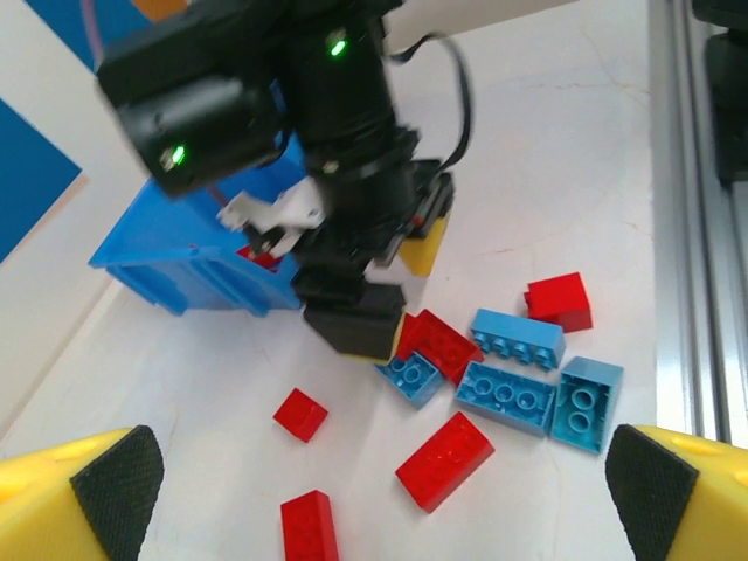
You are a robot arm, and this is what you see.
Measured against the claw, the blue brick near [503, 396] lies right.
In this image, the light blue lego near [590, 382] sits on the gripper's right.
Only counting the approach direction, the red lego near [458, 449] is forward of the fingertip plane by 16.3cm.
Along the gripper's pointing direction, the blue brick near [503, 396] lies ahead of the fingertips by 18.8cm.
The lateral offset of the red lego near [458, 449] from the gripper fingertips is 5.5cm right.
